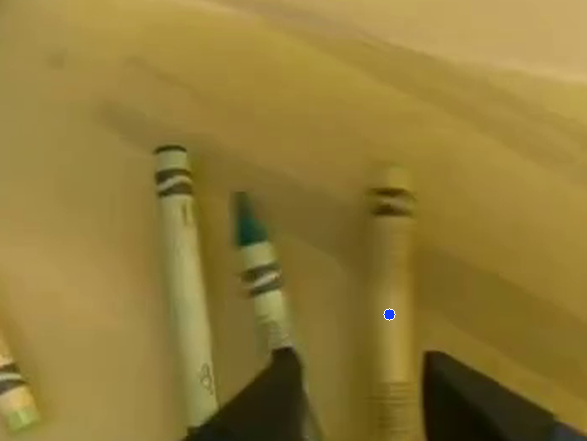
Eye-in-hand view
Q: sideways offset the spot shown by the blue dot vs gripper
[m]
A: 0.006 meters right
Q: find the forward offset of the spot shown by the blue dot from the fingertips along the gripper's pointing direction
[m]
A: ~0.026 meters
